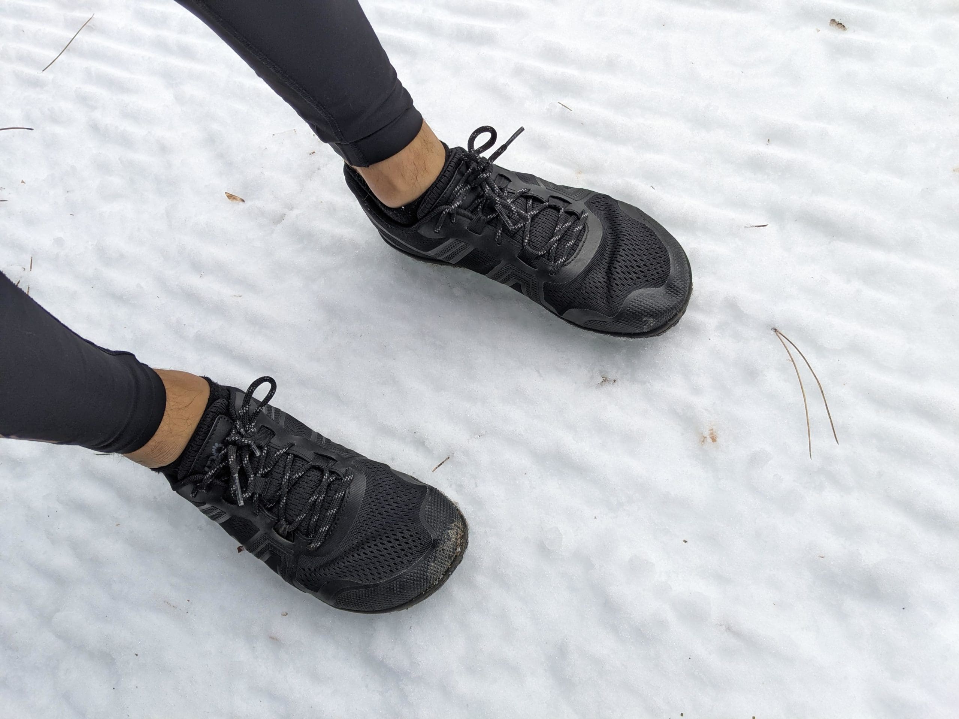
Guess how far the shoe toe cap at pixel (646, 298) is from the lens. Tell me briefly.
0.594 m from the camera.

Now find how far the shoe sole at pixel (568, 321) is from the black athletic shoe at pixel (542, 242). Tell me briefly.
It's about 0.070 m.

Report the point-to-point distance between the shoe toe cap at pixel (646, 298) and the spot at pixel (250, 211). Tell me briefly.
roughly 0.377 m

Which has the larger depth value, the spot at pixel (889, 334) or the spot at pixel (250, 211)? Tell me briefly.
I think the spot at pixel (250, 211).

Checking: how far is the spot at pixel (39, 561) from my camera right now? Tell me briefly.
It's about 0.642 m away.

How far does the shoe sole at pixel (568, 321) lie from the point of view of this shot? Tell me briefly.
0.631 m, roughly.

